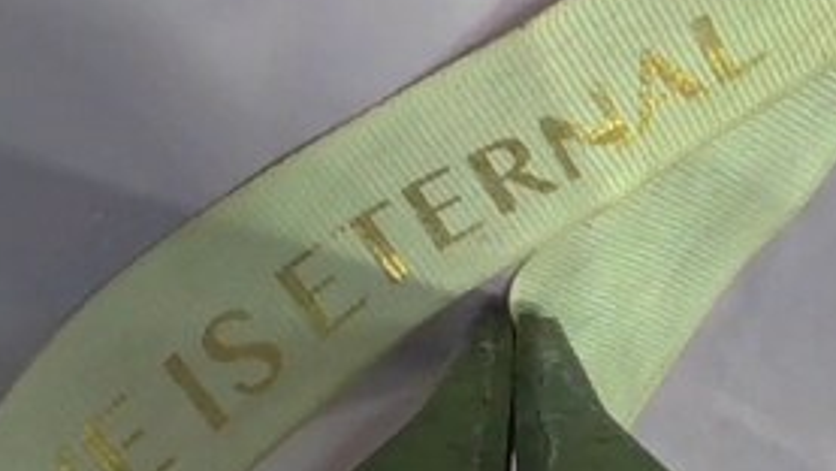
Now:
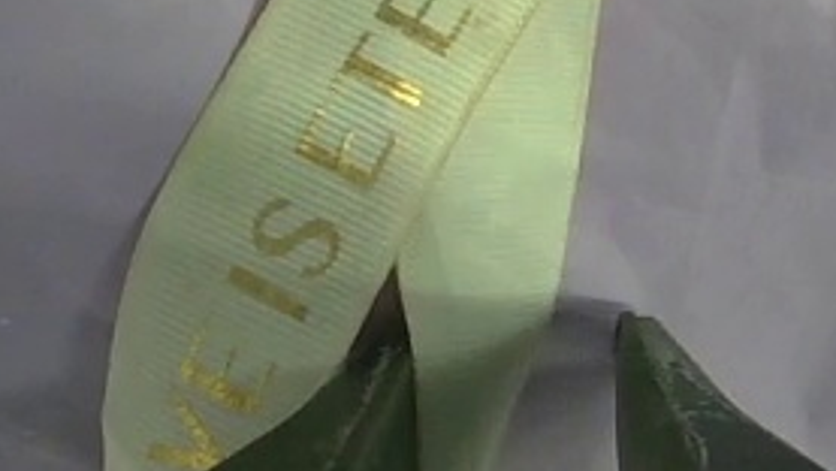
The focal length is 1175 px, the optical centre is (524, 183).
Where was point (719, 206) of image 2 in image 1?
[821, 202]
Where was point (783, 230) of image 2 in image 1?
out of view
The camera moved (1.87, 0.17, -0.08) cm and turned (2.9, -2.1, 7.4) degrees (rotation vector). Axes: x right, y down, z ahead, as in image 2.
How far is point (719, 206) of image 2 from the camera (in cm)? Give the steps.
Match in image 1: (821, 202)
Lens distortion: small
With the camera's turn undone = (821, 202) rotated by (-2.9, 2.1, -7.4) degrees = (871, 220)
Parallax in x = 871 - 719 = 152 px
Pixels from centre = 871 - 524 = 347 px
Depth = (focal length * move right - pixels from centre * move ahead) / parallax = (1175 * 1.87 - 347 * (-0.08)) / 152 = (2197.25 - (-27.76)) / 152 = 2225.01 / 152 = 14.6 cm
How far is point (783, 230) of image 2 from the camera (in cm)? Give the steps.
Match in image 1: out of view, so can't triangulate
Depth by eye: about 14.8 cm
